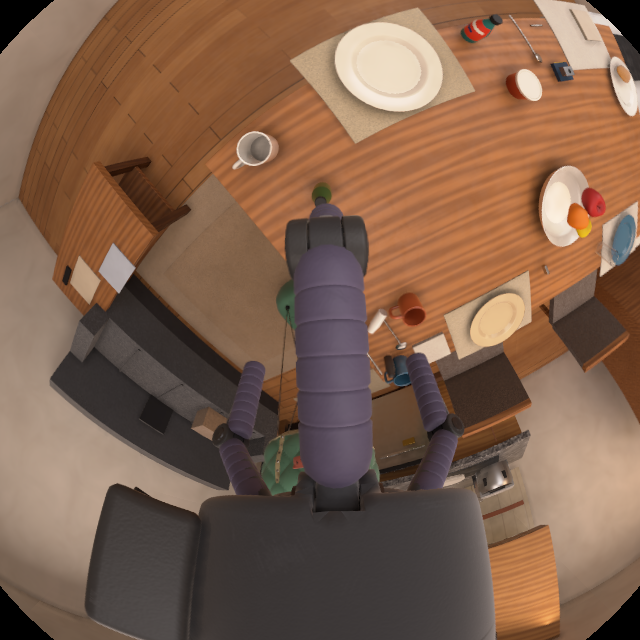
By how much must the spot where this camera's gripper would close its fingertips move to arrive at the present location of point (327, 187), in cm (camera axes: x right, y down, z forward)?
(1.0, -30.3, 38.0)

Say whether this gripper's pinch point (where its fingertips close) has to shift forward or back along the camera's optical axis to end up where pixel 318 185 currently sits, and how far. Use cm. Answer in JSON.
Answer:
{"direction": "forward", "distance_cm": 39.1}

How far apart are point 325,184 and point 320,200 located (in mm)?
132

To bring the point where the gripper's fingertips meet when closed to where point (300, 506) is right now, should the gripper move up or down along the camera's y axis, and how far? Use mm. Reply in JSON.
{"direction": "down", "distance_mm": 28}

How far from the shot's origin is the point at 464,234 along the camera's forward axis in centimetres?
62.8

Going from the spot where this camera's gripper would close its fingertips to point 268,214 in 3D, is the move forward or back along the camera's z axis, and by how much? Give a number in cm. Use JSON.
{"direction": "forward", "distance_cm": 49.3}

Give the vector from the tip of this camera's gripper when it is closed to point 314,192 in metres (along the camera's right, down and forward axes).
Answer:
(-0.019, -0.280, 0.363)

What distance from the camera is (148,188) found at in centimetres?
104.0

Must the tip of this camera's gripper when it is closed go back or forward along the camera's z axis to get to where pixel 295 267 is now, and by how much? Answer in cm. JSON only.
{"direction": "back", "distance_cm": 8.5}

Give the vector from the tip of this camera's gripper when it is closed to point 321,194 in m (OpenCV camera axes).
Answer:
(-0.004, -0.263, 0.342)

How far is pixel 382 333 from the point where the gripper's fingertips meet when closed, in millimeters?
772

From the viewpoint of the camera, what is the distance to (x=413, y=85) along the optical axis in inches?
14.99

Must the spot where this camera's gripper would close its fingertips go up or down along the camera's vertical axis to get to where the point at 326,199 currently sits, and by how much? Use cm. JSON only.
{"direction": "up", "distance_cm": 25.4}

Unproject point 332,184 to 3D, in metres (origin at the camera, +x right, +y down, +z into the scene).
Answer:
(0.032, -0.343, 0.572)

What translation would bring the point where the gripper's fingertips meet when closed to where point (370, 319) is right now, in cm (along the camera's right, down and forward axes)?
(16.4, -0.5, 70.3)

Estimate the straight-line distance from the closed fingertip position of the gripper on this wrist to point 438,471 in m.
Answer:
0.088

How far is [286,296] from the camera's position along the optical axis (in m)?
1.439

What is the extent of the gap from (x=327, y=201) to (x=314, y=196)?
3.0cm

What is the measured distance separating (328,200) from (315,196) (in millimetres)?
31

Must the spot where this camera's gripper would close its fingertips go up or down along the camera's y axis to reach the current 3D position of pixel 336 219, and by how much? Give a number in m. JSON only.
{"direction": "up", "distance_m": 0.024}
